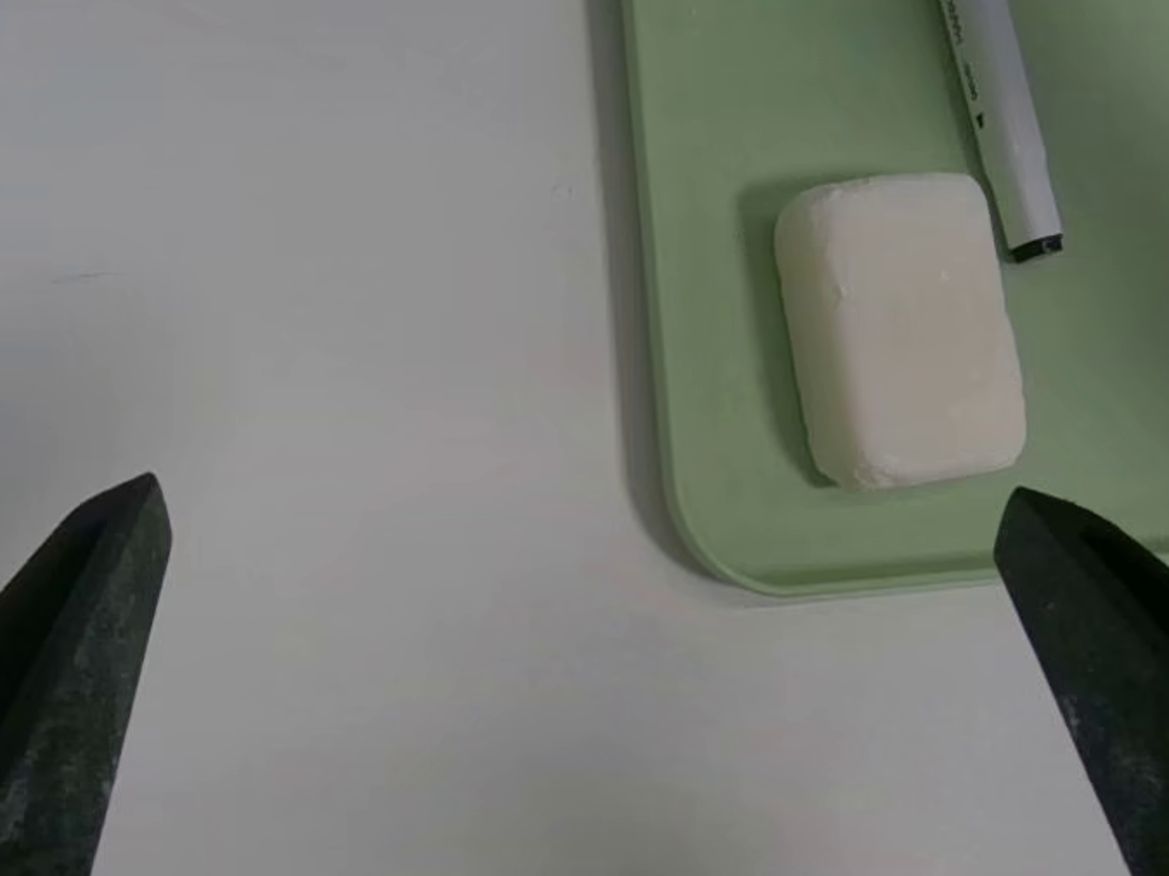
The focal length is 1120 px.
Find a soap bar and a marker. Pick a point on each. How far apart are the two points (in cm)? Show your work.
Soap bar: at (884, 241), depth ≈ 30.4 cm
Marker: at (1029, 229), depth ≈ 33.5 cm
Gap across the image ≈ 5.6 cm
Depth gap = 33.5 − 30.4 = 3.1 cm
Total distance = √(gap across the image² + depth gap²) = √(5.6² + 3.1²) = 6.4 cm
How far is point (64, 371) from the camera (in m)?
0.27
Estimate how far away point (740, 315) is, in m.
0.32
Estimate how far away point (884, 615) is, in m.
0.33
